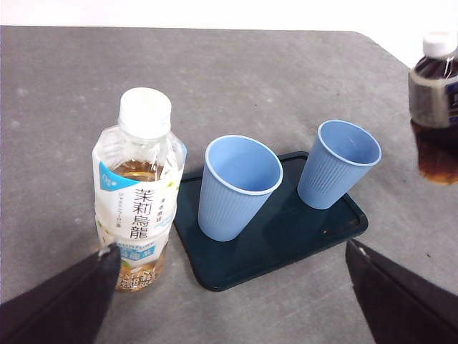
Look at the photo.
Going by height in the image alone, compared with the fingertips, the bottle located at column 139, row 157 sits higher.
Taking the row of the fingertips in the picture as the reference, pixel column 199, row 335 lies below it.
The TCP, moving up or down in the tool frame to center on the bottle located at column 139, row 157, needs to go 7 millimetres up.
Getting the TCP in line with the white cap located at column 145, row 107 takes 55 millimetres to the left and 39 millimetres up.
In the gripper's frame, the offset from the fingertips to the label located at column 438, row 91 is 179 millimetres to the right, 37 millimetres up and 190 millimetres forward.
